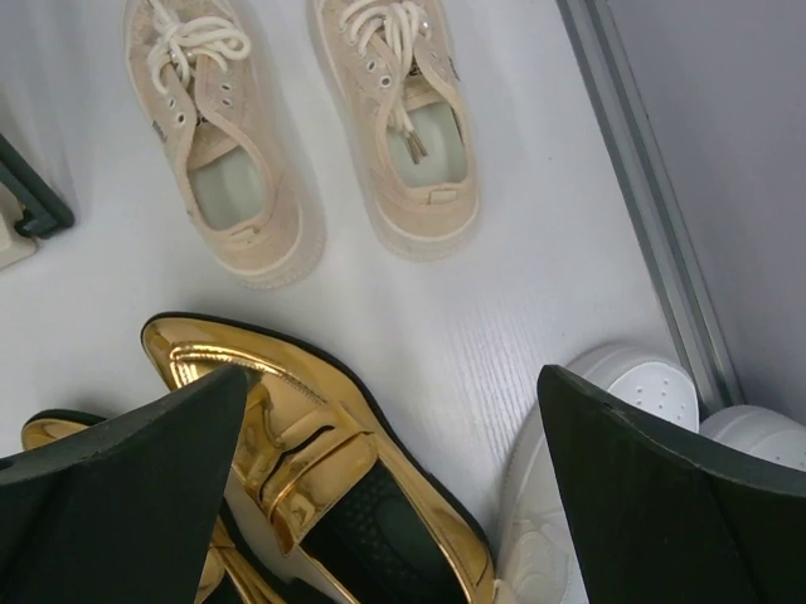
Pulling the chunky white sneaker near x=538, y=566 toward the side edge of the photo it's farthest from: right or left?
Left.

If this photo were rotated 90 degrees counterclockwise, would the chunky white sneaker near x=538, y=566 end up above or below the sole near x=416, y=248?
Above.

